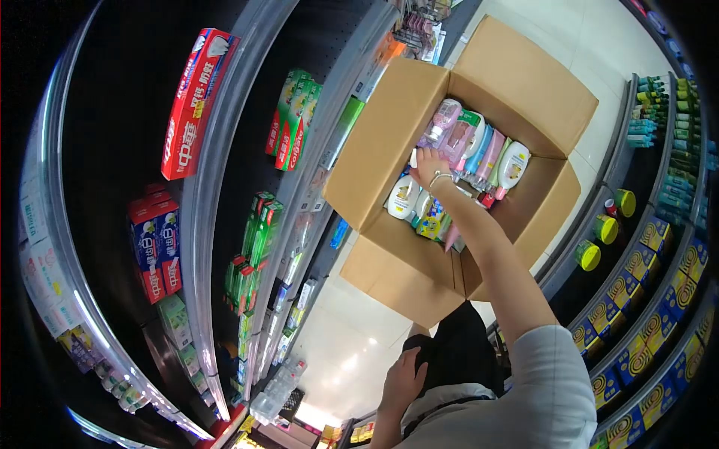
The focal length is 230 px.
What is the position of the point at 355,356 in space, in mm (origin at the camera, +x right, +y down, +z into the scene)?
(-434, 3302, 5176)

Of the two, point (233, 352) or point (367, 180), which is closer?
point (367, 180)

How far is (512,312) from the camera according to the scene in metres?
0.217

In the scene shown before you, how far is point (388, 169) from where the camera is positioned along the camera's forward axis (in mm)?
443

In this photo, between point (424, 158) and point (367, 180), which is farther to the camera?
point (424, 158)

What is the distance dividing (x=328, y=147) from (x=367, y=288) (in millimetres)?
424

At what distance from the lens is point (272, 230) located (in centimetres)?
55.7

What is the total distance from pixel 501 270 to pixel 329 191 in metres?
0.414

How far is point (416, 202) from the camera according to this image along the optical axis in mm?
673

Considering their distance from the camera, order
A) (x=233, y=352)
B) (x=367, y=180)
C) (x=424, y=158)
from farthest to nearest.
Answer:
1. (x=233, y=352)
2. (x=424, y=158)
3. (x=367, y=180)

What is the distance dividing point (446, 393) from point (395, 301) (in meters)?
0.268

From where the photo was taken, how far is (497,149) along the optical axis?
0.549 metres

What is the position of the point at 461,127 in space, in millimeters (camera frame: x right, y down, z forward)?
(225, -254, 523)

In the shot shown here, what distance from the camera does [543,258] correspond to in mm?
1074

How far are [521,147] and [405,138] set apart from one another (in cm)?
35.6

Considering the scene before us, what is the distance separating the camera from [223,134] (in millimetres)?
238

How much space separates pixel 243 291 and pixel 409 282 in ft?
1.569

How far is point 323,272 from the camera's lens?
1.352m

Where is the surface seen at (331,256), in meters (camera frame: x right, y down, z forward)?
(-0.236, 0.168, 1.277)

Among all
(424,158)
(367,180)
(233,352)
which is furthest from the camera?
(233,352)

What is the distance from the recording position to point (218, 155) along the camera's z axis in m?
0.249

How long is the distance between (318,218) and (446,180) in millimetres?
542
